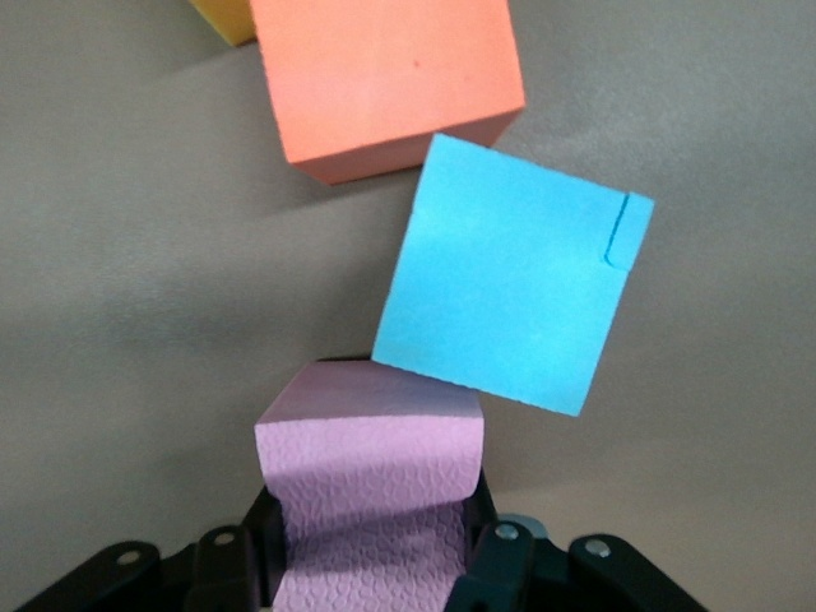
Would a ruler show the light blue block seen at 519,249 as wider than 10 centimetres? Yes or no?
no
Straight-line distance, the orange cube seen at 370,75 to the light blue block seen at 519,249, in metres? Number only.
0.057
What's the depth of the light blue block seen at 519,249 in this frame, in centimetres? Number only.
12.7
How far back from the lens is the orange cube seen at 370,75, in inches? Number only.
4.8
